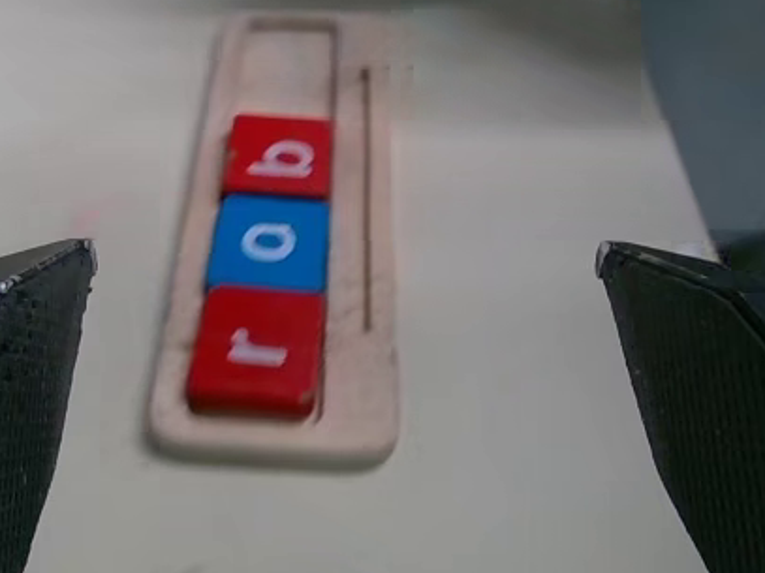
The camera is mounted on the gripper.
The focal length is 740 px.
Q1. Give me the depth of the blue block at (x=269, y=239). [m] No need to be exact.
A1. 0.20 meters

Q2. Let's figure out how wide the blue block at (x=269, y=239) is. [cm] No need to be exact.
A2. 3 centimeters

